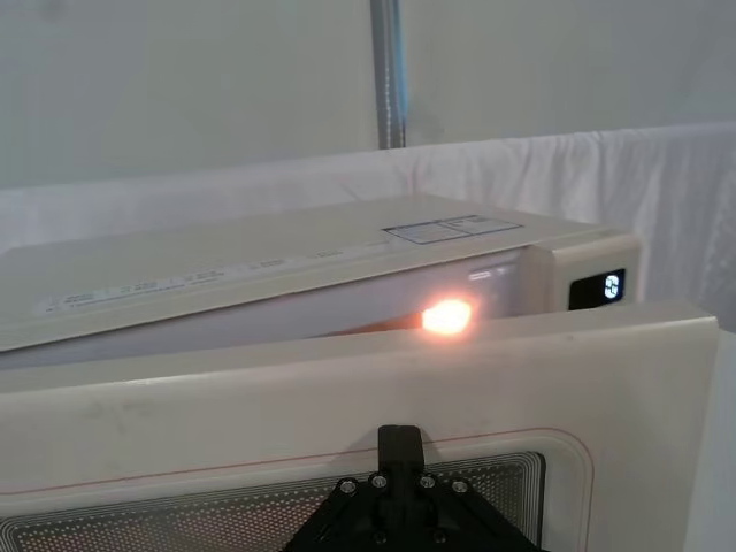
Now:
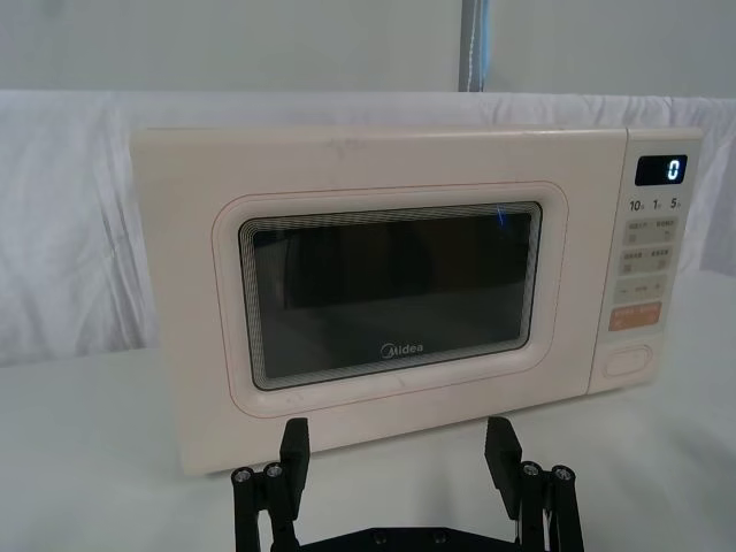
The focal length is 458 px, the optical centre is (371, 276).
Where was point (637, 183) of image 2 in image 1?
[571, 308]
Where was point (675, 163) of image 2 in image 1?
[613, 279]
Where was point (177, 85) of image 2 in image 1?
[45, 157]
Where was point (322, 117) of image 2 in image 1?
[209, 201]
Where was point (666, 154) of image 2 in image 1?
[601, 272]
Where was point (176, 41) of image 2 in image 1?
[37, 106]
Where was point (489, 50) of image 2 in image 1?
[407, 88]
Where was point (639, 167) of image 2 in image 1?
[572, 291]
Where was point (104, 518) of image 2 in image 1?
out of view
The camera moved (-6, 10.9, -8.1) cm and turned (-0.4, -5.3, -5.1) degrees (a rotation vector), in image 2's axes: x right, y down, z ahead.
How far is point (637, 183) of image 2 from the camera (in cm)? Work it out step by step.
Match in image 1: (571, 308)
Lens distortion: small
With the camera's turn undone = (571, 308) rotated by (0.4, 5.3, 5.1) degrees = (620, 327)
Disparity in y = 327 - 183 = 144 px
Pixels from centre = 327 - 276 = 51 px
Depth = (focal length × move down - pixels from centre × move ahead) / disparity = (458 × 10.9 - 51 × (-8.1)) / 144 = (4992.2 - (-413.1)) / 144 = 5405.3 / 144 = 37.5 cm
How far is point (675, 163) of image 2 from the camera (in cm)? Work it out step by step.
Match in image 1: (613, 279)
Lens distortion: small
With the camera's turn undone = (613, 279) rotated by (0.4, 5.3, 5.1) degrees = (669, 301)
Disparity in y = 301 - 163 = 138 px
Pixels from centre = 301 - 276 = 25 px
Depth = (focal length × move down - pixels from centre × move ahead) / disparity = (458 × 10.9 - 25 × (-8.1)) / 138 = (4992.2 - (-202.5)) / 138 = 5194.7 / 138 = 37.6 cm
